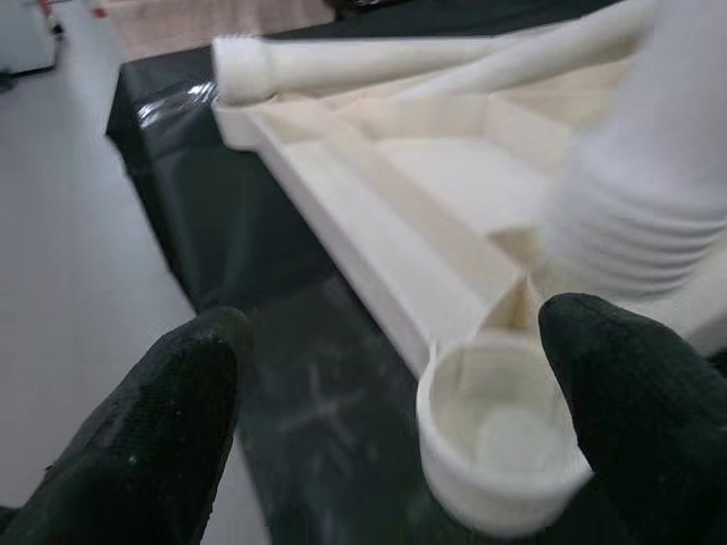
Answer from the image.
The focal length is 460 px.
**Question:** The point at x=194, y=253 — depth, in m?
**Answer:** 0.279 metres.

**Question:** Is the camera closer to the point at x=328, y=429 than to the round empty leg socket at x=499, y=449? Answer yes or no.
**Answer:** No.

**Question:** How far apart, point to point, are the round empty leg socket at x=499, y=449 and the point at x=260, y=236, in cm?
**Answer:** 18.8 centimetres.

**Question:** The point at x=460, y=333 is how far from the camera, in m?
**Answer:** 0.177 metres.

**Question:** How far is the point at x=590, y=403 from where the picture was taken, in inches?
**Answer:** 3.2 inches.

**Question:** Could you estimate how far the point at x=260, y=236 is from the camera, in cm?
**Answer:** 27.6 centimetres.

